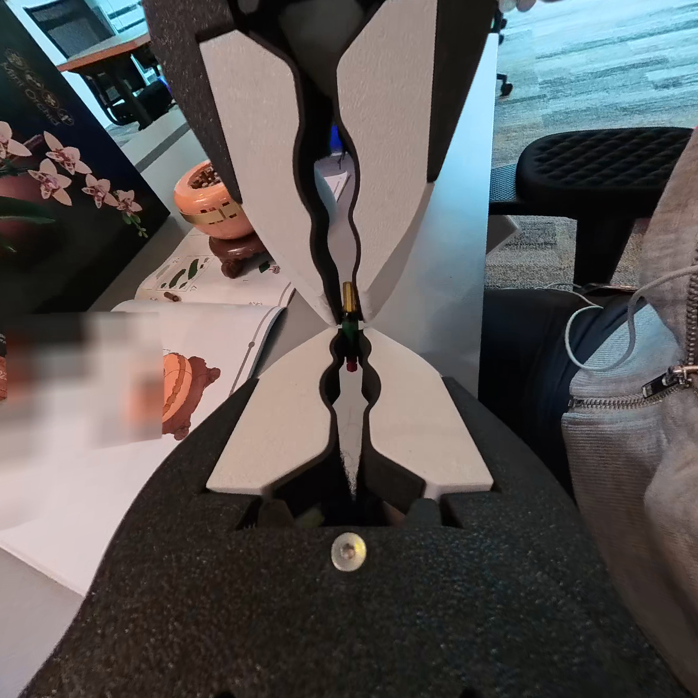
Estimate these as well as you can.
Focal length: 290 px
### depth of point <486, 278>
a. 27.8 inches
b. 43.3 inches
b. 43.3 inches

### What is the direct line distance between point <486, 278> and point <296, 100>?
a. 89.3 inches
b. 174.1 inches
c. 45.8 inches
c. 45.8 inches

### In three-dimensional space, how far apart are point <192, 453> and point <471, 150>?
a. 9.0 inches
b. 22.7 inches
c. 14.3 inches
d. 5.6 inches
c. 14.3 inches

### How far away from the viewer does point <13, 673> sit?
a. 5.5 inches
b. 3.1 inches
a. 5.5 inches

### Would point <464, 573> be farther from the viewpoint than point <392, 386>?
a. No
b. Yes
a. No

